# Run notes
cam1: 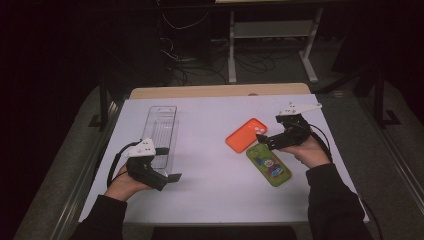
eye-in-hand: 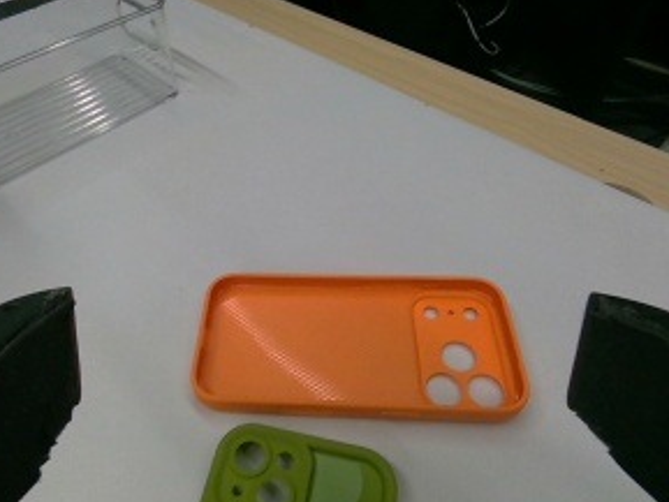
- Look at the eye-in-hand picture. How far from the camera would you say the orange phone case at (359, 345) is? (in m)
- 0.249 m
